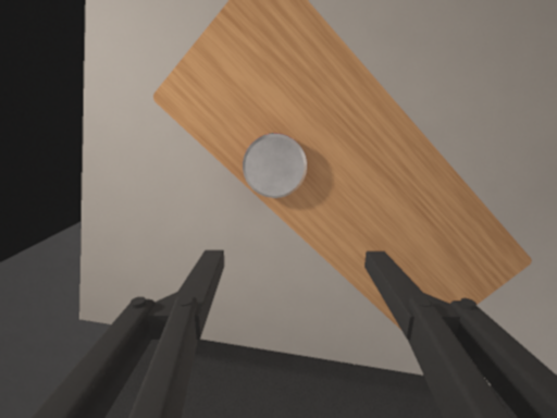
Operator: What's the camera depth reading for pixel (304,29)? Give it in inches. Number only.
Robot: 15.0
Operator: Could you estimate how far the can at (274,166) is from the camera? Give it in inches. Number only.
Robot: 15.5
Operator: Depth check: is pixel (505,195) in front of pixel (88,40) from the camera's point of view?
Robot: no
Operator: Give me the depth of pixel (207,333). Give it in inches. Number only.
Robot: 19.9
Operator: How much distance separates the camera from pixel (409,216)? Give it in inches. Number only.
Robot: 17.7
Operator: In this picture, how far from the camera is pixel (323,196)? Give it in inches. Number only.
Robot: 17.4
